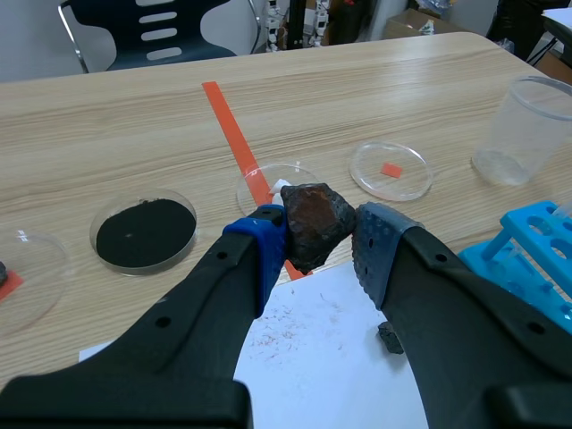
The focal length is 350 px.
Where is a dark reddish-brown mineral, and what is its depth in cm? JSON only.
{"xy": [320, 216], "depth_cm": 12.4}
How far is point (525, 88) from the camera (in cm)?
37.4
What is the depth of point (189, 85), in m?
0.469
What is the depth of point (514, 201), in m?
0.376
